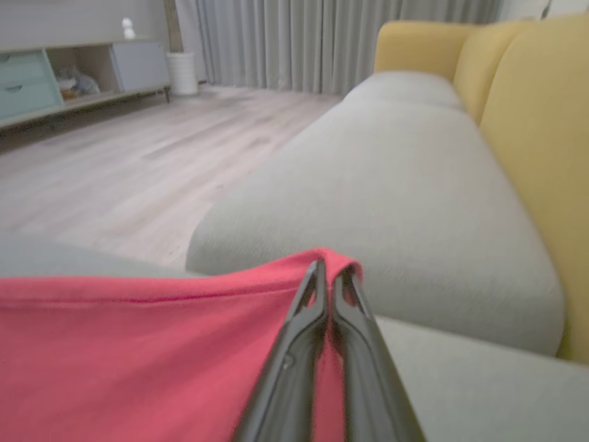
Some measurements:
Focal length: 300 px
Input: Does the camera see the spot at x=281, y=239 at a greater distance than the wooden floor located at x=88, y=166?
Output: no
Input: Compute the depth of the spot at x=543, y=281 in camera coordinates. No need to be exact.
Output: roughly 0.3 metres
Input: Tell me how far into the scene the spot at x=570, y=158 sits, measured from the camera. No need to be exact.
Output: roughly 0.5 metres
